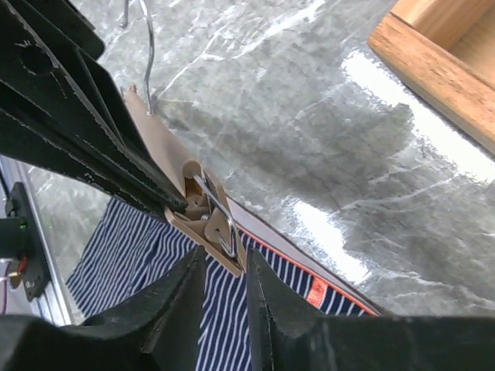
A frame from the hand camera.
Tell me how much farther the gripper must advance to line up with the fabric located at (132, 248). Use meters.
Looks like 0.129m.
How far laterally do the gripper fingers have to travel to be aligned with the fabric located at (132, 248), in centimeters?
From here, 10.6cm left.
